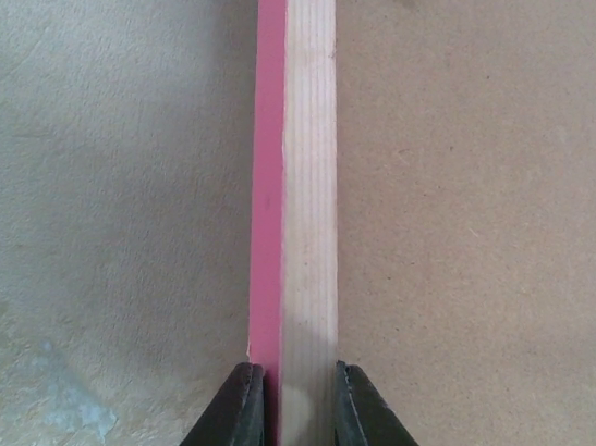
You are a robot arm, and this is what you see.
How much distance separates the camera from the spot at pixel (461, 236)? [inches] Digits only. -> 7.4
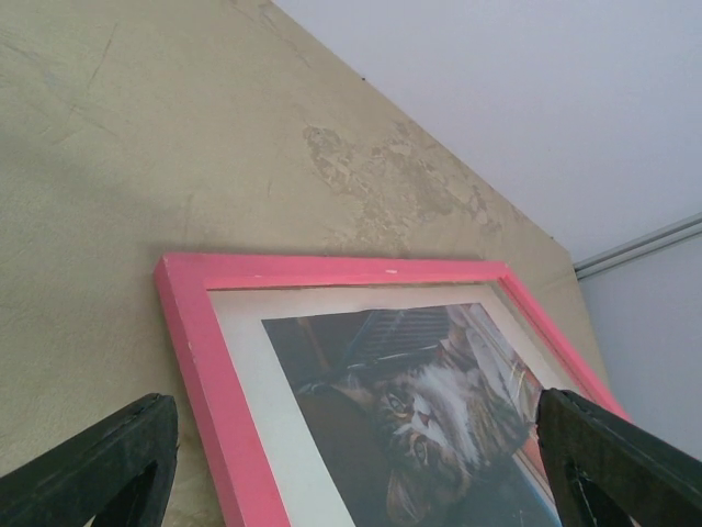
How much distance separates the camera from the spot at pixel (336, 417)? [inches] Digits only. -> 11.0
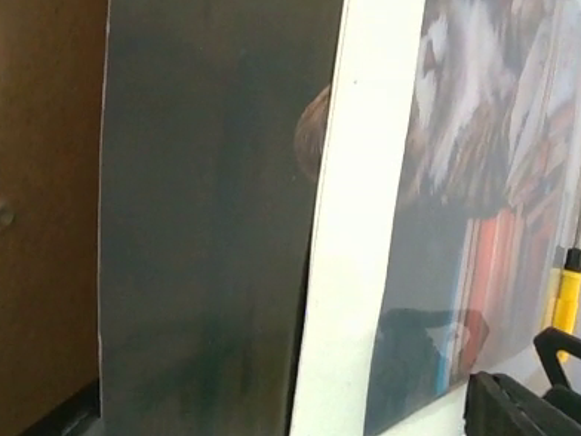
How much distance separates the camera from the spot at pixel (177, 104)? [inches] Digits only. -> 4.4
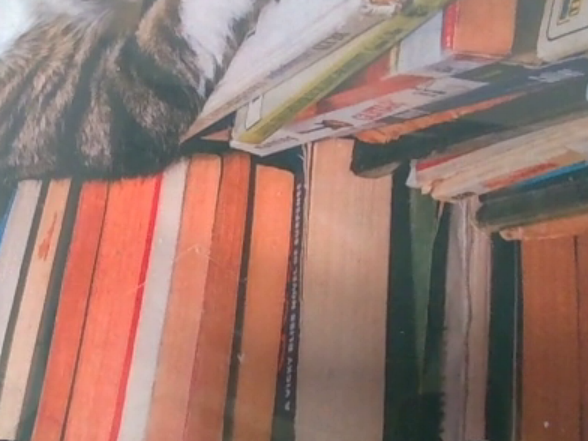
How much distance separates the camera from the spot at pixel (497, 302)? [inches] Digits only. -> 4.8
